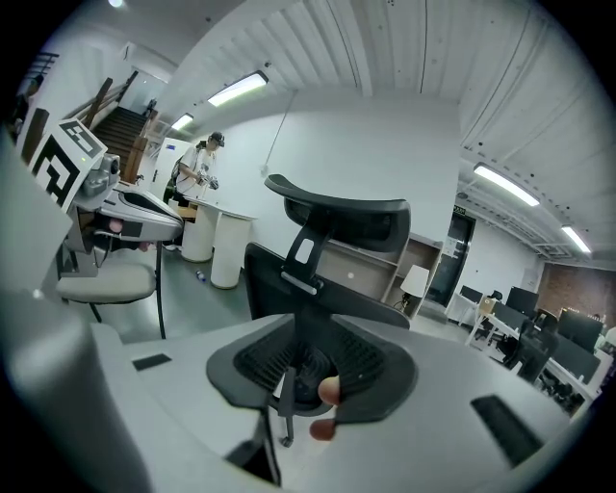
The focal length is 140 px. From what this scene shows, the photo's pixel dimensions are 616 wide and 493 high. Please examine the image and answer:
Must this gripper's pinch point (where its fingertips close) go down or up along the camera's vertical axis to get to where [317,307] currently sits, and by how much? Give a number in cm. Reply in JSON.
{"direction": "down", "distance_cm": 9.9}

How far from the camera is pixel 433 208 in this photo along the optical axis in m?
0.920

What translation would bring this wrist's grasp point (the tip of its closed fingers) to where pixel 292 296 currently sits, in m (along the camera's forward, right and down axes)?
(0.270, -0.042, 0.082)

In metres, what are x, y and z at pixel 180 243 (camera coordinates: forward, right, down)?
(1.609, -1.779, -0.035)

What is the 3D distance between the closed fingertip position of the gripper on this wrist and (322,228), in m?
0.198

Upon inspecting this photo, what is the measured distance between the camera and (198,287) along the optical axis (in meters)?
1.156

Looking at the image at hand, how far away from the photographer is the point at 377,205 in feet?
0.618

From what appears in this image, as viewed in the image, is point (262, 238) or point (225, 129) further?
point (225, 129)

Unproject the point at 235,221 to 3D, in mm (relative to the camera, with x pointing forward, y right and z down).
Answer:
(1216, -674, -213)

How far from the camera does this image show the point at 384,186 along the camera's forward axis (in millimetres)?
1075

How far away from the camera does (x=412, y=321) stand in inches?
33.85

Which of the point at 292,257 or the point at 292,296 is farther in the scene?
the point at 292,296

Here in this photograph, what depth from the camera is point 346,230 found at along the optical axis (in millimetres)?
317

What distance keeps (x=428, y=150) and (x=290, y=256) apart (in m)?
1.482

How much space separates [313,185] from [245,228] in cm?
76.7

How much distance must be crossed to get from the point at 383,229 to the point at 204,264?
1.996 metres

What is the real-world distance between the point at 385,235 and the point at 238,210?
73.73 inches

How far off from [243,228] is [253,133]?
1.529 metres

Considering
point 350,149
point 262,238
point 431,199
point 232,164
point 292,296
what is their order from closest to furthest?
point 292,296 → point 431,199 → point 350,149 → point 262,238 → point 232,164

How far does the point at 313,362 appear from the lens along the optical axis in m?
0.426

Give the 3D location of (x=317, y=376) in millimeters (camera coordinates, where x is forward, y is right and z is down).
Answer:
(417, 24, 465)

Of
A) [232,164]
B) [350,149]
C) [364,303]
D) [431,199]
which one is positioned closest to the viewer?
[364,303]

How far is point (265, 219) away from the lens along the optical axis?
5.092ft

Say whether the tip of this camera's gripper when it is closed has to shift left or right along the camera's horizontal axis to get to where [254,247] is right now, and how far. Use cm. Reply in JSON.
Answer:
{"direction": "left", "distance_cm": 16.1}

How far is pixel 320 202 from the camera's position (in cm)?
21.1

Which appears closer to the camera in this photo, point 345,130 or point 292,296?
point 292,296

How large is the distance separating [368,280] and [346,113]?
167.8cm
